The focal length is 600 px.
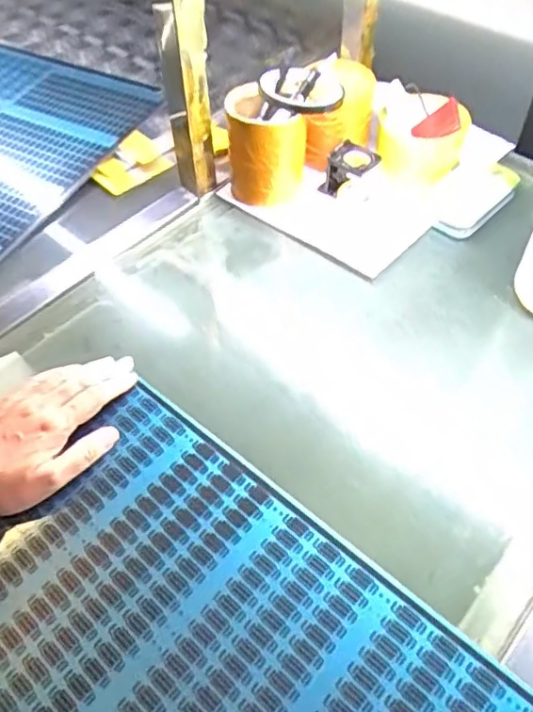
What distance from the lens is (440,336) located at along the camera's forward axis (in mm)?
561

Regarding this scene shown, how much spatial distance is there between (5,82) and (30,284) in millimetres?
407

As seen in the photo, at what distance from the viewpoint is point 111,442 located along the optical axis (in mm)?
481

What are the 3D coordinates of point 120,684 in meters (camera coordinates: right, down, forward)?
(-0.092, 0.206, 0.379)

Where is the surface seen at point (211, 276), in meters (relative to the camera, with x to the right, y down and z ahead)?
(-0.055, -0.079, 0.600)

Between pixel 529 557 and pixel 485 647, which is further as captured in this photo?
pixel 529 557

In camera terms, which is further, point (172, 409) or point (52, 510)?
point (172, 409)

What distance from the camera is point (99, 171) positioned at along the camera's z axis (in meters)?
0.670

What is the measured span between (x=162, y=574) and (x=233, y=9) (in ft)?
2.798

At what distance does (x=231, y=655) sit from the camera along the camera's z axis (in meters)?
0.389

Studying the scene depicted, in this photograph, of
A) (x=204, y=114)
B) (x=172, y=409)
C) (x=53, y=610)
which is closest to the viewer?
(x=53, y=610)

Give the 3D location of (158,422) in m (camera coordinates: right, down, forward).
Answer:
(-0.089, 0.055, 0.497)

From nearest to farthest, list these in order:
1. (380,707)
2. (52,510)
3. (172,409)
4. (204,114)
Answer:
1. (380,707)
2. (52,510)
3. (172,409)
4. (204,114)

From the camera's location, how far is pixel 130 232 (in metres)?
0.653

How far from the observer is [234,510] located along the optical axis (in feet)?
1.474

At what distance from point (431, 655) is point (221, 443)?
0.208 metres

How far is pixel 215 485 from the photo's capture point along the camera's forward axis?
0.462 meters

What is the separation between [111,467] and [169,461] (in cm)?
4.5

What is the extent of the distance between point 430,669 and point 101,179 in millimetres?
568

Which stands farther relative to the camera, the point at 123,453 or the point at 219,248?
the point at 219,248

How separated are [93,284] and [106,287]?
0.52 inches

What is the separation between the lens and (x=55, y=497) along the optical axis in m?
0.453

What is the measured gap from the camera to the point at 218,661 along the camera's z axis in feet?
1.268
